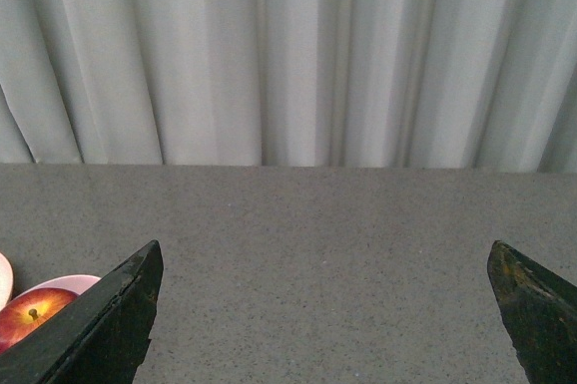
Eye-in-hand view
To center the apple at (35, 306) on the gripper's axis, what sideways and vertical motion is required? 232 millimeters left; 220 millimeters down
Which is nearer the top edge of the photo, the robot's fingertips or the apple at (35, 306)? the robot's fingertips
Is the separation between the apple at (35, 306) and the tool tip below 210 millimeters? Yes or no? no
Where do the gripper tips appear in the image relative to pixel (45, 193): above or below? below
